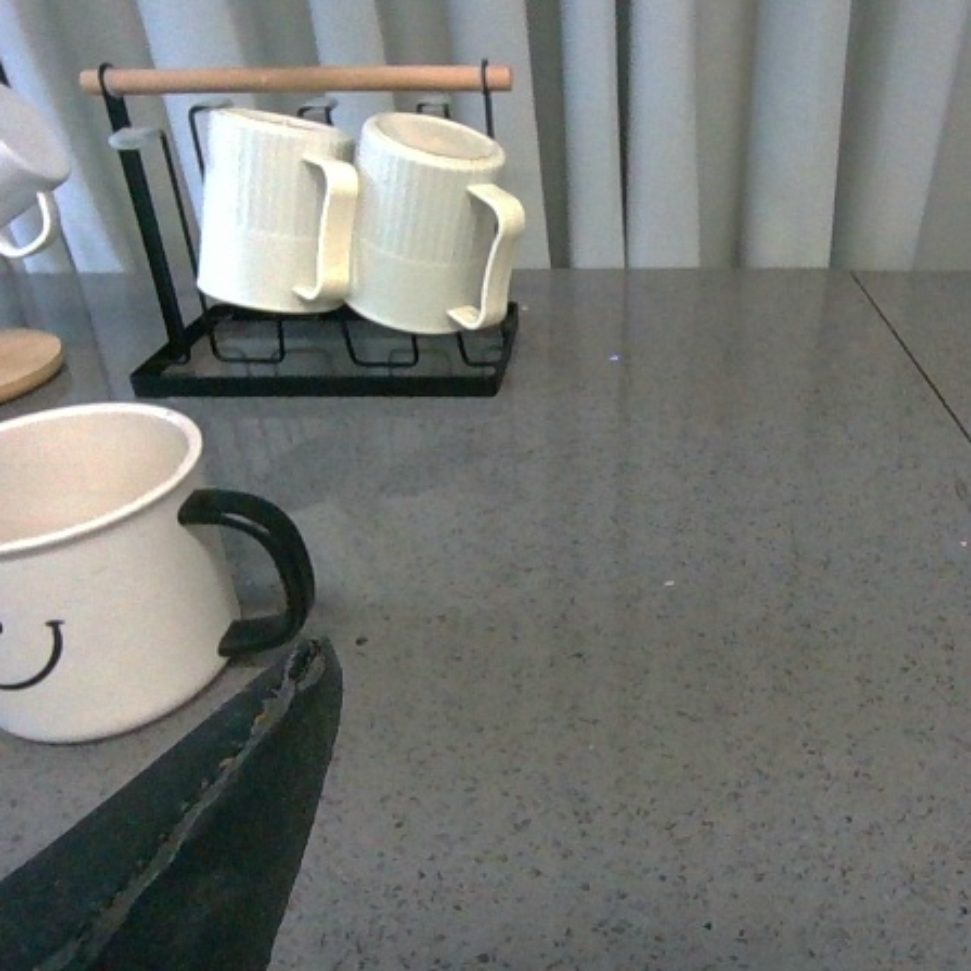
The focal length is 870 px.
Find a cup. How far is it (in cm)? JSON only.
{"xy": [61, 571], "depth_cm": 25.2}
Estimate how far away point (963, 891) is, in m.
0.242
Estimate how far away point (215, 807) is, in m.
0.074
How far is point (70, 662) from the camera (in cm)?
26.8
